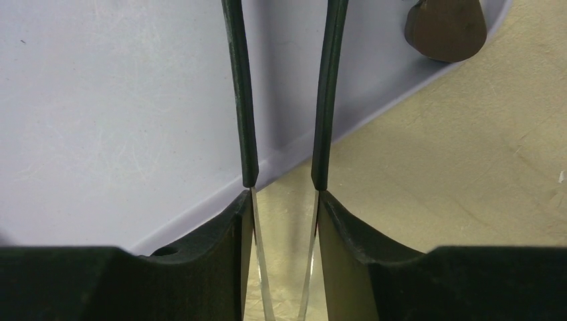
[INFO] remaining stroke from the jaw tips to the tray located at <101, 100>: 3.4 centimetres.
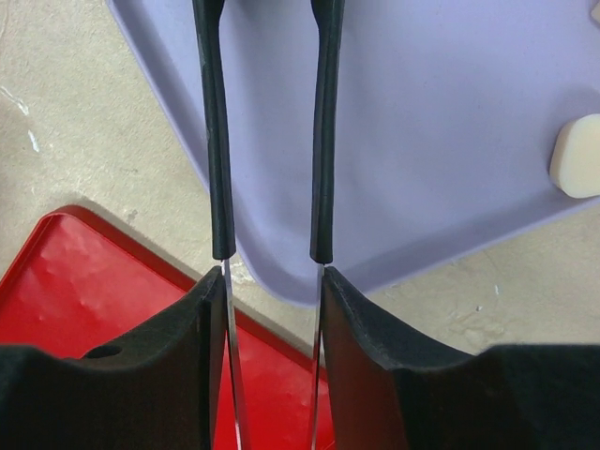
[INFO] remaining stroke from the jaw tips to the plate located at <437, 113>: 6.6 centimetres.
